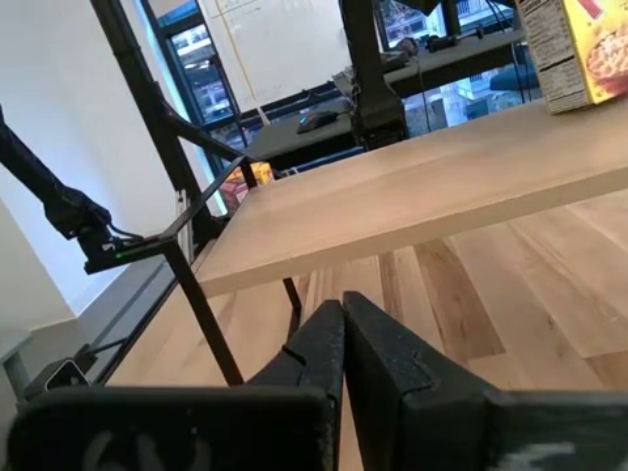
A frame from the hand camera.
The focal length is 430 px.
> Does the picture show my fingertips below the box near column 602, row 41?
Yes
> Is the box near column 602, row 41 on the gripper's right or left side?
Right
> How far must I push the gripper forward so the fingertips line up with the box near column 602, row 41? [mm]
Approx. 190mm
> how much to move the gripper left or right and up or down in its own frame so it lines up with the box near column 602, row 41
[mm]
175mm right, 77mm up
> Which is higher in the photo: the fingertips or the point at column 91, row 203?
The point at column 91, row 203
